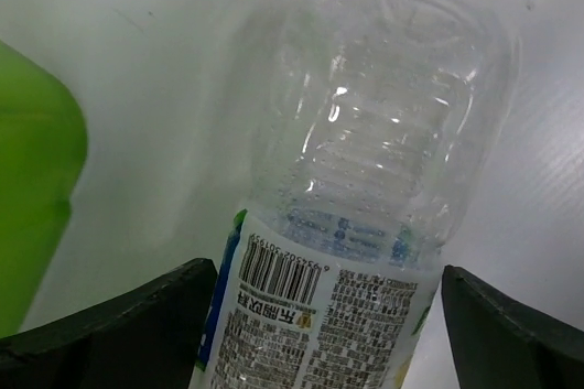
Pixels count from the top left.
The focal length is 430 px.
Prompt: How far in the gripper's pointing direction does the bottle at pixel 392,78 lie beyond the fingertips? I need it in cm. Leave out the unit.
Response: 6.4

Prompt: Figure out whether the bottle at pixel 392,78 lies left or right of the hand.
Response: right

